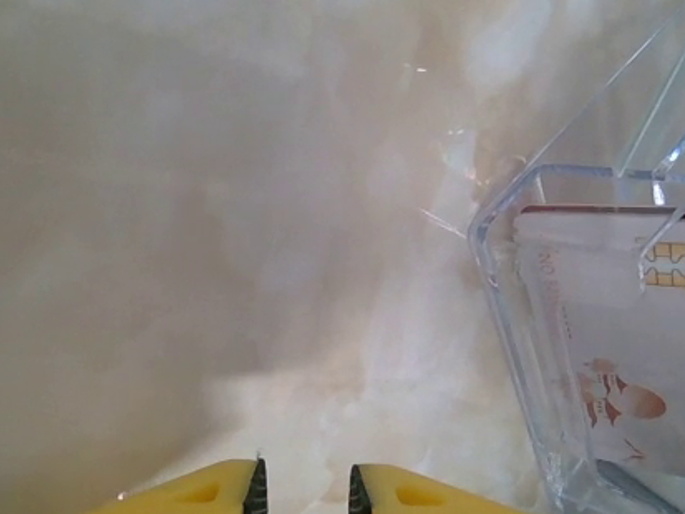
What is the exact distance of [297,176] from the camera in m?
0.10

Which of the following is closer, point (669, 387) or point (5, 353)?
point (5, 353)

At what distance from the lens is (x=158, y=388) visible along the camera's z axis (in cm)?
9.0

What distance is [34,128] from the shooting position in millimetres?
70

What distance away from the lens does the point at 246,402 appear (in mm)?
102

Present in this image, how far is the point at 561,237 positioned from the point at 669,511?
0.322 feet

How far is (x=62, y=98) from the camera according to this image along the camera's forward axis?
0.07 m

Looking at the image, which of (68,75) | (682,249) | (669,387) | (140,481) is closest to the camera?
(68,75)

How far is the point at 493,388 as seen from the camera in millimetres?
151

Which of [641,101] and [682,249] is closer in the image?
[682,249]

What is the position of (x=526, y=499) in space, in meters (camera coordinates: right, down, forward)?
(0.050, 0.066, 0.180)

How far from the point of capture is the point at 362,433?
0.12 meters

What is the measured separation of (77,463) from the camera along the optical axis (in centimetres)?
8.5

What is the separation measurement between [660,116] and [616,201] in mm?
26

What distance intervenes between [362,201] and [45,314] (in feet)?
0.17

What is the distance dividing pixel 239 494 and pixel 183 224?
35mm

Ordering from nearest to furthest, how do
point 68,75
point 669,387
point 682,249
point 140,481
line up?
point 68,75 < point 140,481 < point 682,249 < point 669,387

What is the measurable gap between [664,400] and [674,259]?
0.140 feet

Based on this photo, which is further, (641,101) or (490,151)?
(641,101)

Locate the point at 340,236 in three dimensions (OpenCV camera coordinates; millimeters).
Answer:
(0, -3, 106)

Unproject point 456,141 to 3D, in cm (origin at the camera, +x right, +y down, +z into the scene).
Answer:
(2.0, -2.1, 11.8)

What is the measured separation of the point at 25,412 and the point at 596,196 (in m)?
0.13

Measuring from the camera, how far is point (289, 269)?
3.95 inches
